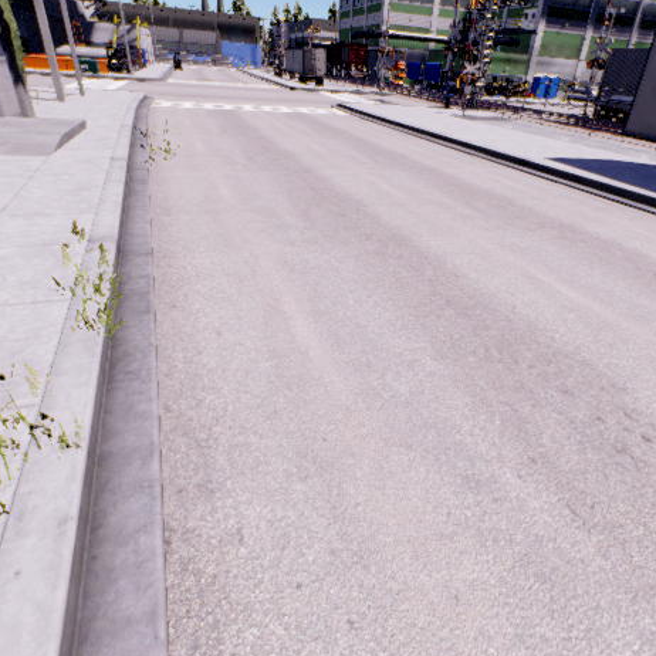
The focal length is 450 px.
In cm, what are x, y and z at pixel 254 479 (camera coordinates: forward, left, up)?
(316, 49, -104)

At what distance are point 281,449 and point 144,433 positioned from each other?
1006mm

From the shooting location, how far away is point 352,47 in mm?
69180

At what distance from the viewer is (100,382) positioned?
375cm

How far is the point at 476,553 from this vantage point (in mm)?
2678

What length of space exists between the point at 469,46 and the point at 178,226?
5055 cm

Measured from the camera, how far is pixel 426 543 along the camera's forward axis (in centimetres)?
273

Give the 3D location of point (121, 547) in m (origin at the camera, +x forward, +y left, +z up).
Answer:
(2.64, 1.15, -1.23)

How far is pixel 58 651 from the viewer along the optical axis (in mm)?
2019

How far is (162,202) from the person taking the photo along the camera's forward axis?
8901mm

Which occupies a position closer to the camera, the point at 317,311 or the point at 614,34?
the point at 317,311

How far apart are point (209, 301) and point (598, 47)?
40.4m

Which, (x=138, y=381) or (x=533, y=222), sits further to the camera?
(x=533, y=222)

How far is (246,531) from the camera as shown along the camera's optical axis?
281 centimetres

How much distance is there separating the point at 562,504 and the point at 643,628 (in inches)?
31.5

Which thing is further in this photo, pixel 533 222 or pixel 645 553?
pixel 533 222

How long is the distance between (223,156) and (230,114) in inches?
438

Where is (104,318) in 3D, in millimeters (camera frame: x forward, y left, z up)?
(4232, 1982, 82)

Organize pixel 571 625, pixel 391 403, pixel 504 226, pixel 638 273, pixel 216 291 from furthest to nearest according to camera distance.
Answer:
pixel 504 226
pixel 638 273
pixel 216 291
pixel 391 403
pixel 571 625

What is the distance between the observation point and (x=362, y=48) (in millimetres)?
69559

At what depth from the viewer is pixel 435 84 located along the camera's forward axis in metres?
67.0

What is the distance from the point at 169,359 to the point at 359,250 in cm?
368

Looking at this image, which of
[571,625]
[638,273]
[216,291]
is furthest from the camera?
[638,273]
